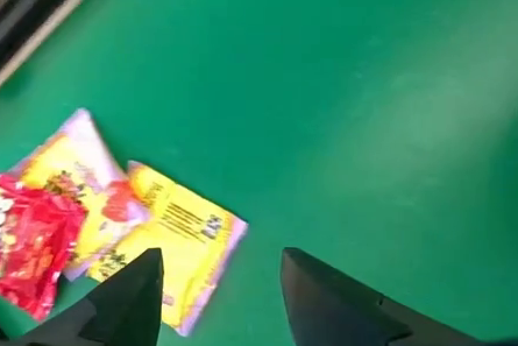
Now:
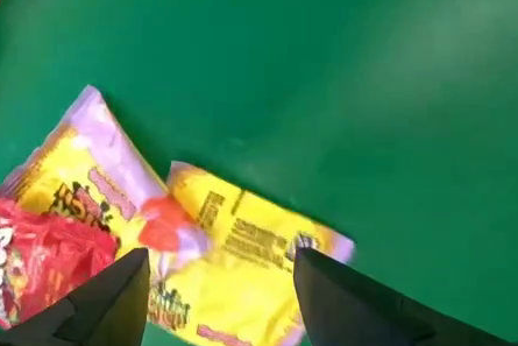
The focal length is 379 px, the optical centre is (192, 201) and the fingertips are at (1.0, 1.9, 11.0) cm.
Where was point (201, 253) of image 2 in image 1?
[143, 224]
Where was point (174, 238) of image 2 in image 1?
[125, 212]
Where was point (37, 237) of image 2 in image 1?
[29, 207]
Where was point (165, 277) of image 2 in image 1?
[117, 242]
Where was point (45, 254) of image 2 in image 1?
[33, 220]
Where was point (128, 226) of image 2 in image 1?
[95, 202]
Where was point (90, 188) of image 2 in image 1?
[72, 174]
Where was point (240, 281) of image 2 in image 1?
[169, 248]
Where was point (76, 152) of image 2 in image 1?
[66, 150]
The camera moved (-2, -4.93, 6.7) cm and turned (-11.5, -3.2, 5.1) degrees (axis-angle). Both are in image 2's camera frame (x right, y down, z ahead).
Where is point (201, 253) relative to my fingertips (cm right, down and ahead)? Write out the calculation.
Same point in image 1: (143, 224)
Lens distortion: small
Corrected for the turn = (143, 224) rotated by (11.5, 3.2, -5.1) degrees = (163, 151)
Disparity in y = 151 − 253 = -102 px
Pixels from centre = 151 − 201 = -50 px
Depth = (focal length × move down − pixels from centre × move ahead) ÷ disparity = (379 × (-4.93) − (-50) × 6.7) ÷ (-102) = (-1868.47 − (-335)) ÷ (-102) = -1533.47 ÷ (-102) = 15.0 cm
Right of the camera = (x − centre x) × depth ÷ focal length = (201 − 192) × 15.0 ÷ 379 = 0.4 cm
Down from the camera = (y − centre y) × depth ÷ focal length = (253 − 201) × 15.0 ÷ 379 = 2.1 cm
From the fingertips = (right, down, depth) − fingertips = (0.4, 2.1, 15.0) − (1.0, 1.9, 11.0) = (-0.6, 0.2, 4.0) cm
Would closing now pinch that exact spot? no
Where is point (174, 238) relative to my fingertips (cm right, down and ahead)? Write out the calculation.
Same point in image 1: (125, 212)
Lens distortion: small
Corrected for the turn = (125, 212) rotated by (11.5, 3.2, -5.1) degrees = (144, 141)
Disparity in y = 141 − 238 = -97 px
Pixels from centre = 141 − 201 = -60 px
Depth = (focal length × move down − pixels from centre × move ahead) ÷ disparity = (379 × (-4.93) − (-60) × 6.7) ÷ (-97) = (-1868.47 − (-402)) ÷ (-97) = -1466.47 ÷ (-97) = 15.1 cm
Right of the camera = (x − centre x) × depth ÷ focal length = (174 − 192) × 15.1 ÷ 379 = -0.7 cm
Down from the camera = (y − centre y) × depth ÷ focal length = (238 − 201) × 15.1 ÷ 379 = 1.5 cm
From the fingertips = (right, down, depth) − fingertips = (-0.7, 1.5, 15.1) − (1.0, 1.9, 11.0) = (-1.7, -0.4, 4.1) cm
Would closing now pinch that exact spot? no
